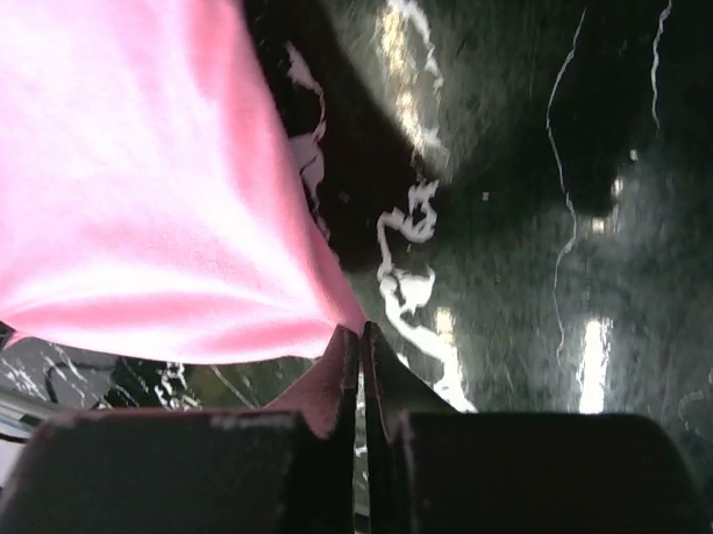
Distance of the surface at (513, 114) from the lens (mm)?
121 mm
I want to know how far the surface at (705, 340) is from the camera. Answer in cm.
13.5 cm
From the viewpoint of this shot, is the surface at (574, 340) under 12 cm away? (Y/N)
N
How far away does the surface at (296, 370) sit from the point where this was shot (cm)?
24.1 cm
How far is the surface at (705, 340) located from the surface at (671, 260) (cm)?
3.1 cm
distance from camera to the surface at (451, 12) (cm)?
11.3 cm
